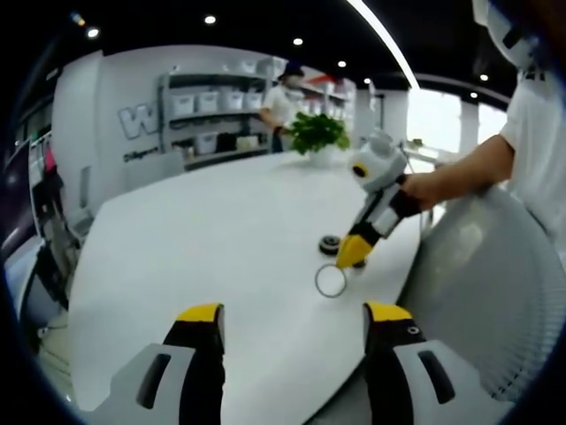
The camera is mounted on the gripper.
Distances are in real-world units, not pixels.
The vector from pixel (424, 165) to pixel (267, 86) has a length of 2.2 m.
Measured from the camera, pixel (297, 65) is 2.9 m away.
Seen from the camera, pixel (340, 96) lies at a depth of 3.5 m.
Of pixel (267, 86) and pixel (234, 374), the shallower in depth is pixel (234, 374).
